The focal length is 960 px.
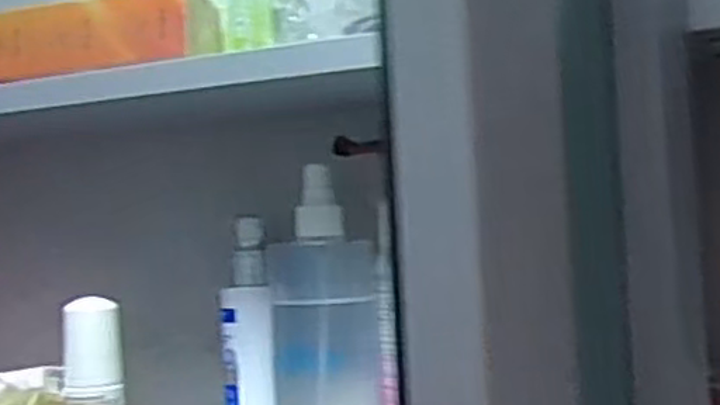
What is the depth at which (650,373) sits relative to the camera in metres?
0.368

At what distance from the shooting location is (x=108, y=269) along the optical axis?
81.8 centimetres

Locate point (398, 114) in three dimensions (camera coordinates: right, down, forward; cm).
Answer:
(0.8, -1.9, 20.7)

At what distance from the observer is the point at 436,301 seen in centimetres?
20.1

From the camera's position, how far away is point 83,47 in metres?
0.553

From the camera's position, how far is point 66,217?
0.788 m

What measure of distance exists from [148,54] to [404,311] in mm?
367

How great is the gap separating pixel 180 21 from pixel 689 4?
0.265 metres

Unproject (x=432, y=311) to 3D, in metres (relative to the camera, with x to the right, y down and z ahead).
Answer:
(0.015, 0.023, 0.201)

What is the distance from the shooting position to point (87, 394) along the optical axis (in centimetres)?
55.6

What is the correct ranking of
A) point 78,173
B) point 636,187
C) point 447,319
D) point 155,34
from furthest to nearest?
point 78,173
point 155,34
point 636,187
point 447,319

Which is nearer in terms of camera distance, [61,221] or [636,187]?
[636,187]

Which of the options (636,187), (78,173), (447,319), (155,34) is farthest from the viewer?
(78,173)

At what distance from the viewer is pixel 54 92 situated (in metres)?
0.515

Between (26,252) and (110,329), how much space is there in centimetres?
25.4

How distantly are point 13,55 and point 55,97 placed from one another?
0.226 ft

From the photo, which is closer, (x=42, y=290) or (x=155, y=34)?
(x=155, y=34)

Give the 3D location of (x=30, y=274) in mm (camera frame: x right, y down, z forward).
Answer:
(-278, 61, 795)

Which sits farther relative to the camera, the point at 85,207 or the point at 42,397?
the point at 85,207

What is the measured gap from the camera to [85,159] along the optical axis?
768mm

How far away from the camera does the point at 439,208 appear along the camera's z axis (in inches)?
7.92

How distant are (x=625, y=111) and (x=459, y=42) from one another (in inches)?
7.48

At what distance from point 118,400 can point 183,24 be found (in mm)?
224
